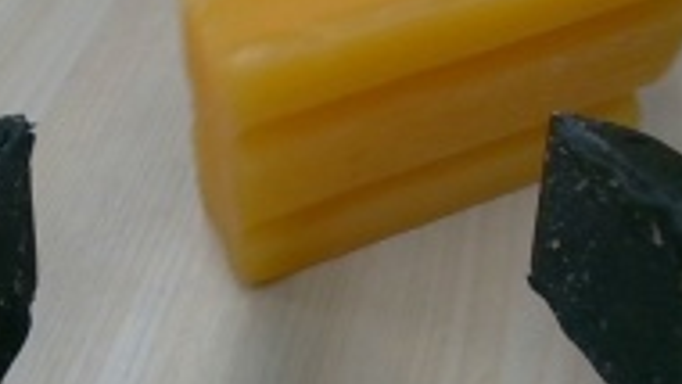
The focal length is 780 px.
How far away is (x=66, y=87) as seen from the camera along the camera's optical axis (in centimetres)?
21.0

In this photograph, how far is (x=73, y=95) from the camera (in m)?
0.209

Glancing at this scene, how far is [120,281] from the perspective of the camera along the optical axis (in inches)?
7.06

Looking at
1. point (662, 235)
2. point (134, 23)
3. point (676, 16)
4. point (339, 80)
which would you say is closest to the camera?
point (662, 235)

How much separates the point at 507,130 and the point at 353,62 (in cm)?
5.5

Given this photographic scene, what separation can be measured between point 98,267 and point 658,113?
154mm

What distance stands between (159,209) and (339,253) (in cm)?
4.6

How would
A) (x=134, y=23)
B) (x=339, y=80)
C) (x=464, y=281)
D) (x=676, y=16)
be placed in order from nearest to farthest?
(x=339, y=80)
(x=676, y=16)
(x=464, y=281)
(x=134, y=23)

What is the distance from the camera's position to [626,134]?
3.81 inches

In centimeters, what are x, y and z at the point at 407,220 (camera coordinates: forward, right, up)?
(19.0, 1.5, -0.6)

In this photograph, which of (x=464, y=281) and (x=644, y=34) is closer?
(x=644, y=34)

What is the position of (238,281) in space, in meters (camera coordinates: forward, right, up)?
(0.182, -0.024, -0.021)

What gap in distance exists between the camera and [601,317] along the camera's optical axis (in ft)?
0.307

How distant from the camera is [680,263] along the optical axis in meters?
0.080

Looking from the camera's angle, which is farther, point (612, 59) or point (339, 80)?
point (612, 59)

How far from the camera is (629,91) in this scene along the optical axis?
18.6 centimetres

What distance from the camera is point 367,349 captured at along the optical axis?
0.177 metres

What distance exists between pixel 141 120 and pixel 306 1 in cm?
8.8

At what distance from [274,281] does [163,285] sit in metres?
0.026

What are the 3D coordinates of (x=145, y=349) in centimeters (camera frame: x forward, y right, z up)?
(17.1, -4.3, -3.5)

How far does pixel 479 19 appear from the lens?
5.56 inches

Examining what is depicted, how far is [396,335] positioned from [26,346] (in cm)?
8.2

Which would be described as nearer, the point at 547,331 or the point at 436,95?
the point at 436,95
